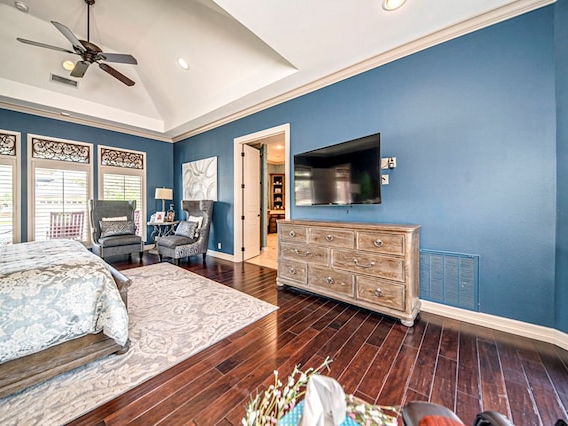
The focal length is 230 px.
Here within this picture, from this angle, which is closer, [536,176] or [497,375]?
[497,375]

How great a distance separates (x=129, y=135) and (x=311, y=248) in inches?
209

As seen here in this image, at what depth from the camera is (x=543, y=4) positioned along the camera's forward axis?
6.59 feet

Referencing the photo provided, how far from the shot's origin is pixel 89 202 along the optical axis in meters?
4.66

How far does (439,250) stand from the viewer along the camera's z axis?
97.4 inches

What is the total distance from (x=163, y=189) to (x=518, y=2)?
6.23 meters

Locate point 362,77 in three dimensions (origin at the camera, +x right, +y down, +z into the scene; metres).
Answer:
(0.98, -1.71, 2.95)

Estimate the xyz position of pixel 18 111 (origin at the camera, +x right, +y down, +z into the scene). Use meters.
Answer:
(-4.84, -1.84, 4.07)

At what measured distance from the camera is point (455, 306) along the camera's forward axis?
7.79ft

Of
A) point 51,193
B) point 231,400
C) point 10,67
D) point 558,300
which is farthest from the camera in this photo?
point 51,193

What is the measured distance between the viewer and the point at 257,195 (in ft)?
16.8

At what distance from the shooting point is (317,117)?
3.38 meters

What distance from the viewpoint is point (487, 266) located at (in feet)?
7.39

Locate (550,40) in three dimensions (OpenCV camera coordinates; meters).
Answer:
(2.21, -1.44, 2.00)

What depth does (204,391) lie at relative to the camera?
1.44m

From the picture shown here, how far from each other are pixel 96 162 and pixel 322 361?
19.3ft

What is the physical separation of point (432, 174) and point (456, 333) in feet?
5.05

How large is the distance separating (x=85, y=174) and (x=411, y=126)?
6.09 metres

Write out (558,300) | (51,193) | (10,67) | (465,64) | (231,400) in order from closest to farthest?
(231,400) → (558,300) → (465,64) → (10,67) → (51,193)

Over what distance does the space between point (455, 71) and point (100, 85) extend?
5.77 metres

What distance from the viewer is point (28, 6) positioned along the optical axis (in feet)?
10.4

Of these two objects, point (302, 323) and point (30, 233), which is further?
point (30, 233)

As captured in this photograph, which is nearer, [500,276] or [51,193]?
[500,276]
